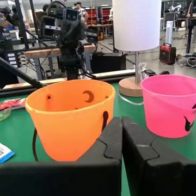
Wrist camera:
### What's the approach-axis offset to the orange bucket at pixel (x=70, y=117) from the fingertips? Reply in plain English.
The orange bucket at pixel (x=70, y=117): 158 mm.

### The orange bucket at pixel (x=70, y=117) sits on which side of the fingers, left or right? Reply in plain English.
I'd say left.

